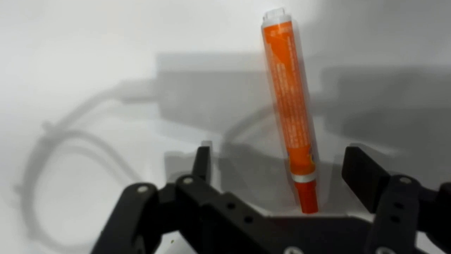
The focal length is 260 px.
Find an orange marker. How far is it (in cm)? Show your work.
Position in the image: (290, 98)
Edge pixels: (277, 114), (307, 109)
Size in pixels = sqrt((307 - 277)^2 + (114 - 109)^2) = 30 px
True size ≈ 1.8 cm
Depth = focal length * true size / size in pixels = 260 * 1.8 / 30 = 15.6 cm
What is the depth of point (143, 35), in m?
0.158
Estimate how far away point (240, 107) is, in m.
0.173
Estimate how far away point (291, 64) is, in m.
0.149
